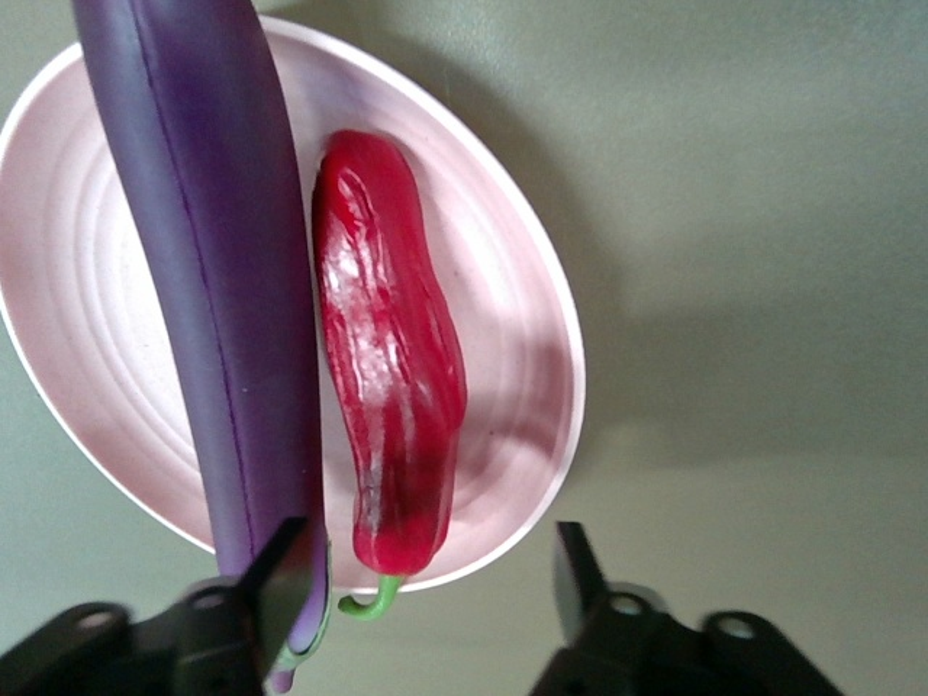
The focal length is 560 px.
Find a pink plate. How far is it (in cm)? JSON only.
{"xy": [529, 312], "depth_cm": 15.4}
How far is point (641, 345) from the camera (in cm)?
16.8
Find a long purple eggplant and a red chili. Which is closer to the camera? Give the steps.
Long purple eggplant: pixel (210, 261), depth ≈ 12.3 cm
Red chili: pixel (389, 363), depth ≈ 14.3 cm
Compare the depths: 12.3 < 14.3
Answer: long purple eggplant
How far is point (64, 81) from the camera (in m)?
0.152
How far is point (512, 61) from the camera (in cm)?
14.1
